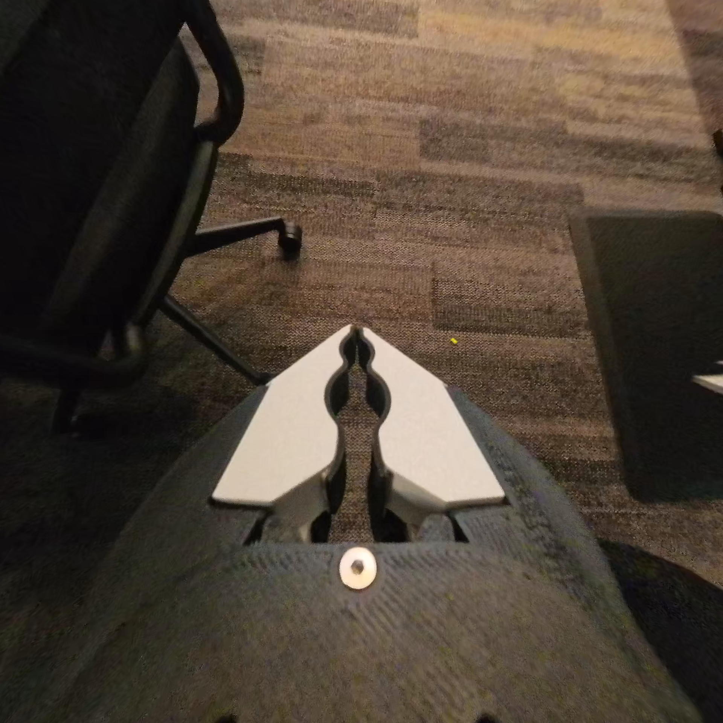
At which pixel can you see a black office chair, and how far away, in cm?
(98, 176), 30.6 cm

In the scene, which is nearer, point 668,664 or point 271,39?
point 668,664

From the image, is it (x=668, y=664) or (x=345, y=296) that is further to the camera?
(x=345, y=296)

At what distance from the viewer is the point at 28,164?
25.1 centimetres

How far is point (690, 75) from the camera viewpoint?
108.1 centimetres

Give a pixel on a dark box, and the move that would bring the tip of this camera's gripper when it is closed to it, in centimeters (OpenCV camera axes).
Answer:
[661, 344], offset (80.6, -3.1, 66.3)

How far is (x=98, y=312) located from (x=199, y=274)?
1.648 ft

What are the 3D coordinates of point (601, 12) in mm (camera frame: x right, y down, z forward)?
(895, -1298, 1129)

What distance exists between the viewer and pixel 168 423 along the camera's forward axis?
697 mm

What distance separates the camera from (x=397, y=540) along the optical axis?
1.814ft

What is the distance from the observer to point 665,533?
71.0 centimetres

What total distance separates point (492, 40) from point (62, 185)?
1.431 metres

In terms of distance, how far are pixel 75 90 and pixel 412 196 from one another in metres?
0.770

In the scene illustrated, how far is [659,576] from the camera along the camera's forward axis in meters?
0.293

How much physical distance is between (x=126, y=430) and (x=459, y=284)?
89.0 centimetres

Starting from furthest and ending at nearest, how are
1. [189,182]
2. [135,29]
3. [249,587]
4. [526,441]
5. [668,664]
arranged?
1. [526,441]
2. [189,182]
3. [135,29]
4. [668,664]
5. [249,587]

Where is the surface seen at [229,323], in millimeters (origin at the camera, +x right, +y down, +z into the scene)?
(-330, -95, 760)

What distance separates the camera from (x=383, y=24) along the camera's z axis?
3.404ft

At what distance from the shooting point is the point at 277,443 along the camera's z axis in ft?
0.253
